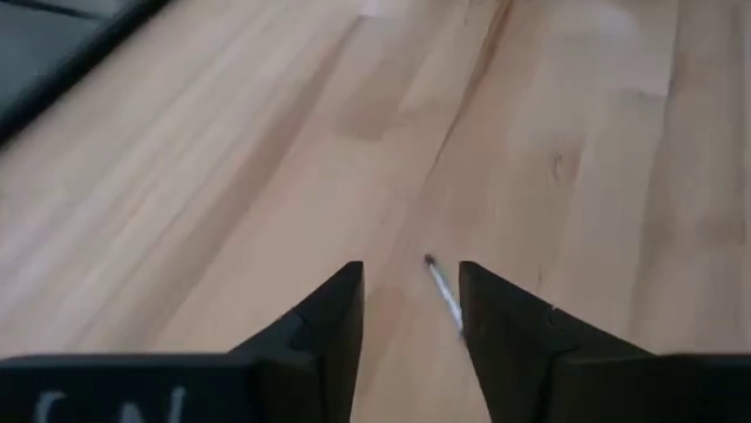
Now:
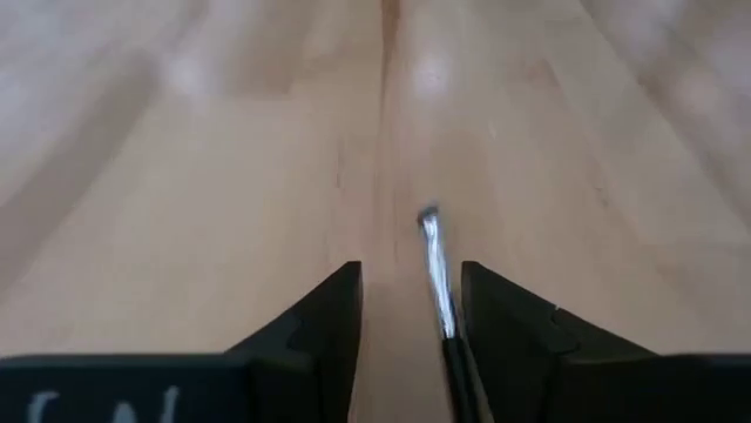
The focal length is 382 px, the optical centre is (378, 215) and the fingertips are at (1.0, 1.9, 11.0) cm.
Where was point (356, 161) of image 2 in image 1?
[399, 208]
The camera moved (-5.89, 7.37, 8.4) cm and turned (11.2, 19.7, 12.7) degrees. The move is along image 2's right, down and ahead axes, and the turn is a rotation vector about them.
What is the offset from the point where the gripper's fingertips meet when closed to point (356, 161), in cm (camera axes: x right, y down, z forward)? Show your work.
In image 1: (399, 208)
Lens distortion: small
Without the rotation = (399, 208) rotated by (-11.2, -19.7, -12.7) degrees = (271, 295)
Parallax in y = 295 − 161 = 134 px
Pixels from centre = 295 − 215 = 80 px
Depth = (focal length × move down − pixels from centre × move ahead) ÷ parallax = (382 × 7.37 − 80 × 8.4) ÷ 134 = (2815.34 − 672) ÷ 134 = 2143.34 ÷ 134 = 16.0 cm
Right of the camera = (x − centre x) × depth ÷ focal length = (356 − 378) × 16.0 ÷ 382 = -0.9 cm
Down from the camera = (y − centre y) × depth ÷ focal length = (161 − 215) × 16.0 ÷ 382 = -2.3 cm
Offset = (right, down, depth) − fingertips = (-0.9, -2.3, 16.0) − (1.0, 1.9, 11.0) = (-1.9, -4.2, 5.0) cm
Would the fingertips close on that exact spot? no
